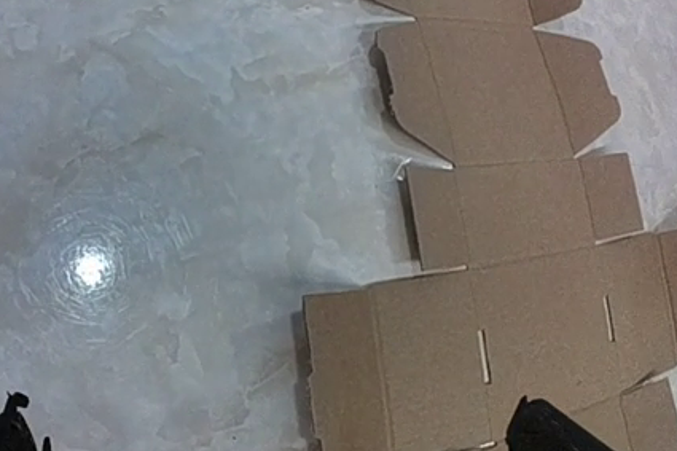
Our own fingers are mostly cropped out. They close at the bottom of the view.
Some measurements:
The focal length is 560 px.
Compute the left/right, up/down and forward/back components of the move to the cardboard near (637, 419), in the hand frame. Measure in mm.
240 to the right, then 186 down, then 119 forward
